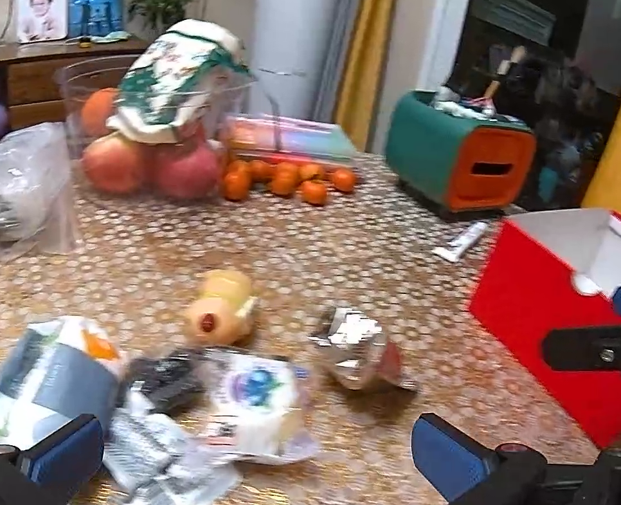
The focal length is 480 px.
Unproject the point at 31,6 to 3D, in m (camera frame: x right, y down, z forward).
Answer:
(-1.022, -0.984, 1.445)

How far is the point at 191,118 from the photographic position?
51.4cm

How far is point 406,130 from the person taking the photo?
0.663 meters

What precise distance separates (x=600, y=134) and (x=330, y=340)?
314.1cm

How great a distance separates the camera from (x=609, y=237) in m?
0.579

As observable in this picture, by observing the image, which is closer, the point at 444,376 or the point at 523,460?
the point at 523,460

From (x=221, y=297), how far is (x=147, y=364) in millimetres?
74

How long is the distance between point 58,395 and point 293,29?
167.7cm

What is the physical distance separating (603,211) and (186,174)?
1.745 ft

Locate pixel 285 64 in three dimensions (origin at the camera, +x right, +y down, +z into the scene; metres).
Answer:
(-0.080, -0.711, 1.717)

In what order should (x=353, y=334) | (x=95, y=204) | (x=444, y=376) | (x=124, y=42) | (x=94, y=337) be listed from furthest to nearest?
(x=124, y=42) > (x=95, y=204) > (x=444, y=376) > (x=353, y=334) > (x=94, y=337)

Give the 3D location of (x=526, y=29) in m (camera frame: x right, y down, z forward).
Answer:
(1.015, -1.047, 1.906)

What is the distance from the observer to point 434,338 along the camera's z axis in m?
0.433

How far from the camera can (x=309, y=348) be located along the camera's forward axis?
0.390 m

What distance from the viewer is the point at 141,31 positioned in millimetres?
1684

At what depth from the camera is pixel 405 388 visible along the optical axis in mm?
368

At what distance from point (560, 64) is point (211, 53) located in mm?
2388

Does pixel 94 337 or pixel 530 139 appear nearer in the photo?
pixel 94 337

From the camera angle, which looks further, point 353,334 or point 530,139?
point 530,139

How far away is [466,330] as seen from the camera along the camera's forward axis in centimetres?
45.4

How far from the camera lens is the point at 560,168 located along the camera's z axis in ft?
8.207

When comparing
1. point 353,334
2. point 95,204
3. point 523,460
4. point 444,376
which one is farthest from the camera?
point 95,204

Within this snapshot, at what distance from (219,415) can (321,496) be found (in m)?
0.084
